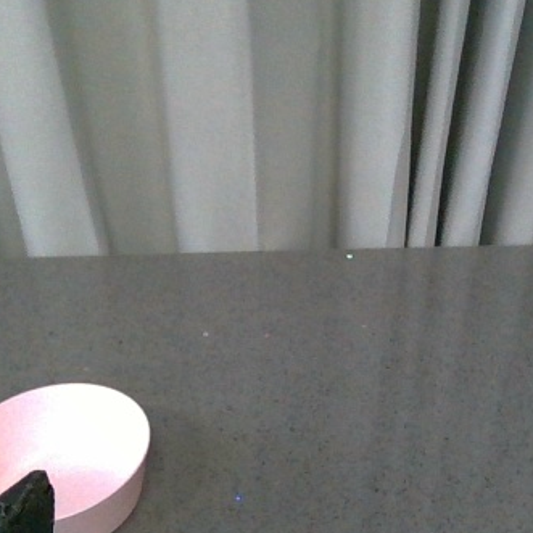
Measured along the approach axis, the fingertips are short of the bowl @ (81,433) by 10.7 in.
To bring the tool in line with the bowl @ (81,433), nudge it left.
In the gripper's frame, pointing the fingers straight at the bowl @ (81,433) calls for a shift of 5.3 in to the left and 7.9 in down.
